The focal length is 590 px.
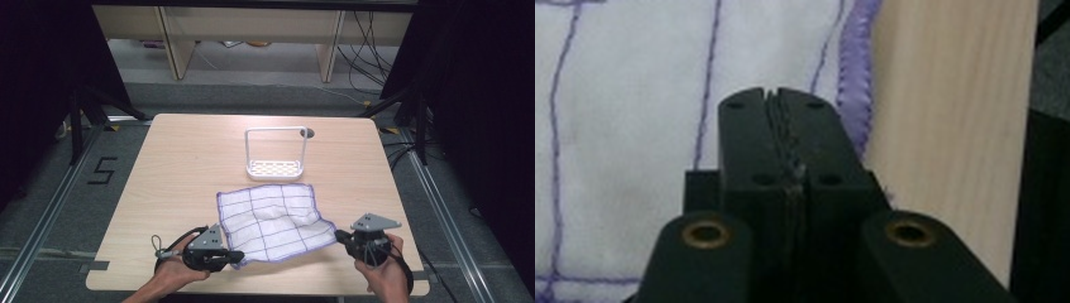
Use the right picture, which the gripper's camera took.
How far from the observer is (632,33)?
0.539 ft

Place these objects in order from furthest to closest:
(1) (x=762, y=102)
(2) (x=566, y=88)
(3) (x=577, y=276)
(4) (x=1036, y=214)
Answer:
(4) (x=1036, y=214), (2) (x=566, y=88), (3) (x=577, y=276), (1) (x=762, y=102)

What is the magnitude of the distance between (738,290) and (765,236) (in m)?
0.02

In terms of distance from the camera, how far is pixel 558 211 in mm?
139

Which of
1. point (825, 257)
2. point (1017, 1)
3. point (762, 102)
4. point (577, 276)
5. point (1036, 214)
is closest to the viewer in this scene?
point (825, 257)

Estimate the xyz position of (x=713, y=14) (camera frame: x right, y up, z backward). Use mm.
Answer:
(-27, 41, -172)

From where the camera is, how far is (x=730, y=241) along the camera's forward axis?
0.07 metres

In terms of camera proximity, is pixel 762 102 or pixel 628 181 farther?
pixel 628 181

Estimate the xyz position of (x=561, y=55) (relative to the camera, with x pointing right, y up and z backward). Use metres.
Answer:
(-0.068, 0.027, -0.158)

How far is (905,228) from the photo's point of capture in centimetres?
7.6

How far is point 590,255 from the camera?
136 millimetres

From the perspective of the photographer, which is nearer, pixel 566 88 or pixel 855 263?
pixel 855 263

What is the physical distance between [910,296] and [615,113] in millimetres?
111

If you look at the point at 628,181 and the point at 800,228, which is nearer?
the point at 800,228

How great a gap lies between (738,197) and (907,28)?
0.427 ft

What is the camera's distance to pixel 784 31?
0.570ft

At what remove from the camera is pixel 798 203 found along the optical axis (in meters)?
0.08

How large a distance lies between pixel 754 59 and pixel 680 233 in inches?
4.05

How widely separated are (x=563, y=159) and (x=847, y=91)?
0.08 metres

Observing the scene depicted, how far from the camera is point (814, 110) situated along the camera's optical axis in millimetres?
103

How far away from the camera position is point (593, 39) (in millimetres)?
162

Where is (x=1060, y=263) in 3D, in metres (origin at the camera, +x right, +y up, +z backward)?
(0.112, -0.048, -0.283)

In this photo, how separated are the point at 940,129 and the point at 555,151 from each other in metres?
0.11
